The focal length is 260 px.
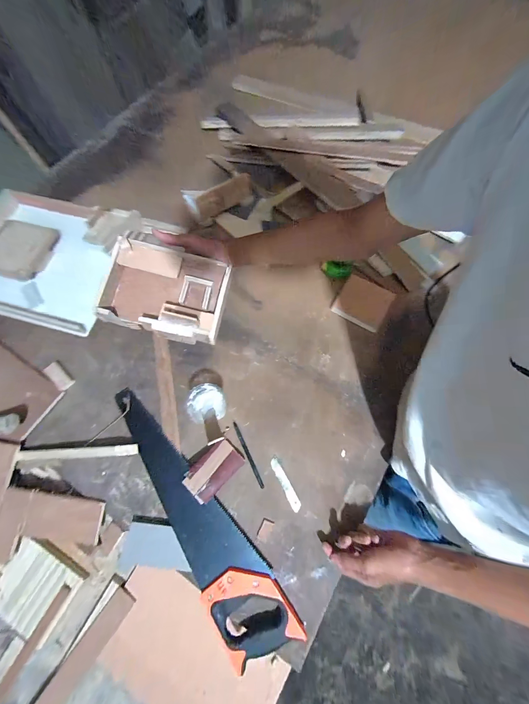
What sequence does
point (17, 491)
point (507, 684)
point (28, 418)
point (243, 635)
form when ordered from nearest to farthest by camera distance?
point (243, 635)
point (17, 491)
point (28, 418)
point (507, 684)

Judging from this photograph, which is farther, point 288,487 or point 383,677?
point 383,677

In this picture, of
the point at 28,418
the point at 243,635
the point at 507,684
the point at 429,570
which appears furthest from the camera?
the point at 507,684

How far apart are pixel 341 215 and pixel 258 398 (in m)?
0.503

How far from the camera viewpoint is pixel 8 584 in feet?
1.551

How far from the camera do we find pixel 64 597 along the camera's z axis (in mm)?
468

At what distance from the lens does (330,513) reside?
1.604 ft

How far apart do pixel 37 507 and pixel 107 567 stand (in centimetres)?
17.5

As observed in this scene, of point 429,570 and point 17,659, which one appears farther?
point 17,659

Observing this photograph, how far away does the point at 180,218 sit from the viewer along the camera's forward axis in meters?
0.868

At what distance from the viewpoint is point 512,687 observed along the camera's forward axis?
100.6 cm

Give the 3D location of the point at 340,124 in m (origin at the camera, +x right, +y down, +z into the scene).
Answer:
(0.220, -0.661, 0.752)

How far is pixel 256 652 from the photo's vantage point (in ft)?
1.313

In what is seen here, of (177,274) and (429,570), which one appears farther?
(177,274)

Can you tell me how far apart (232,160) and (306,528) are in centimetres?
97.2

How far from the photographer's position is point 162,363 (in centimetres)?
56.8

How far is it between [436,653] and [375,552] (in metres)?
1.319

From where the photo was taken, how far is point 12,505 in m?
0.484

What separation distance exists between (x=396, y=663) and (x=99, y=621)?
4.358 ft

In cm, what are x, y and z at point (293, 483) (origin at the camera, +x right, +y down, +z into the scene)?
(5.6, 25.5, 50.1)

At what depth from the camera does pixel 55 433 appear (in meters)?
0.535

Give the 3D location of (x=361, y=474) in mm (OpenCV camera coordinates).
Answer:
(189, 239, 504)

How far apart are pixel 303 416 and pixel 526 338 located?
1.311 feet
